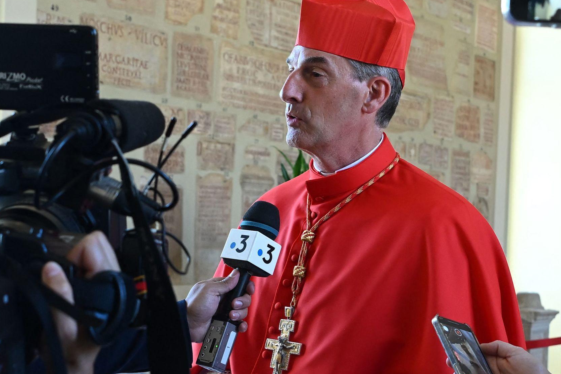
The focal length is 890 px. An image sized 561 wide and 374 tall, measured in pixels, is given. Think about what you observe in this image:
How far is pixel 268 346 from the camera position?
83.8 inches

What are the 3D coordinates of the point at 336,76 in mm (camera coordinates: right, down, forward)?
(142, -282, 2289)

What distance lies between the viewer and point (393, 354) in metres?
2.03

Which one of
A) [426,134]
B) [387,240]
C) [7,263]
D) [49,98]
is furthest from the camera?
[426,134]

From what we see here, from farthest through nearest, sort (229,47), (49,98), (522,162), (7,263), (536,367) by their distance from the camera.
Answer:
(522,162)
(229,47)
(536,367)
(49,98)
(7,263)

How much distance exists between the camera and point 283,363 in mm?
2083

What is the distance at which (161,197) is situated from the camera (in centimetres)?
118

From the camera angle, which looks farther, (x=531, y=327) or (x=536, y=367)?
(x=531, y=327)

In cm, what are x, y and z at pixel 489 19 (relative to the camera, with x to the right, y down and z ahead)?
(165, -132, 705)

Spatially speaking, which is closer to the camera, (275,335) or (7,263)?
(7,263)

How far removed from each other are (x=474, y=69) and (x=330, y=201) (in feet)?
15.8

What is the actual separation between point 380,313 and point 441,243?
0.22m

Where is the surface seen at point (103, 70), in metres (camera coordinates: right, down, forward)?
(-0.79, -0.52, 4.04)

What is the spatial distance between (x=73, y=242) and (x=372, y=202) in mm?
1369

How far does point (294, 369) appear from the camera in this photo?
81.4 inches

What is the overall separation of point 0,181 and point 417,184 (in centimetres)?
144

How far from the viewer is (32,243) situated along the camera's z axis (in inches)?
36.6

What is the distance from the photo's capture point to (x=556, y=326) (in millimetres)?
8667

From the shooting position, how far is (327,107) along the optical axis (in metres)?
2.27

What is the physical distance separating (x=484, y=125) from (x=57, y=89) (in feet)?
20.3

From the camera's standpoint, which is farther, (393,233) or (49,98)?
(393,233)

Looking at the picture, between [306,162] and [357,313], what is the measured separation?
2.91 metres

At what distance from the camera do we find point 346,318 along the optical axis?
2.07 m
